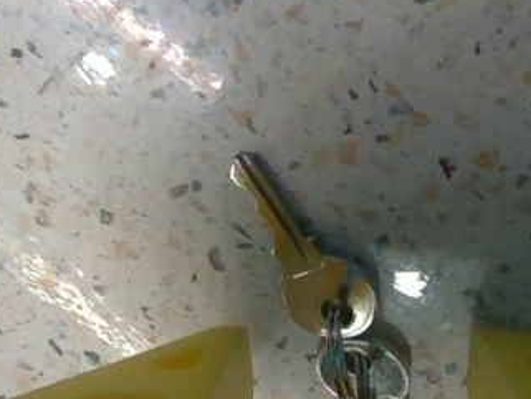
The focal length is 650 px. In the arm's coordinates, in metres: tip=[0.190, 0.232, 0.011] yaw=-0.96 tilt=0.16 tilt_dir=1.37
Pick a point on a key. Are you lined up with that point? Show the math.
Key: pixel (296, 260)
Where the gripper would land: (360, 353)
Gap right in the image: about -0.008 m
Gap up in the image: about 0.014 m
Image right, in the arm's axes = (cos(yaw), sin(yaw)) = (cos(-0.96), sin(-0.96)) = (0.574, -0.819)
Image up, in the arm's axes = (-sin(yaw), cos(yaw)) = (0.819, 0.574)
Move = gap right * image right + gap up * image up = -0.008 * (0.574, -0.819) + 0.014 * (0.819, 0.574) = (0.007, 0.015) m
Goal = tip + move = (0.190, 0.232) + (0.007, 0.015) = (0.197, 0.247) m
Distance to move = sqrt(0.007^2 + 0.015^2) = 0.017 m
Lined up (within 0.02 m)? 0.017 < 0.02, so yes
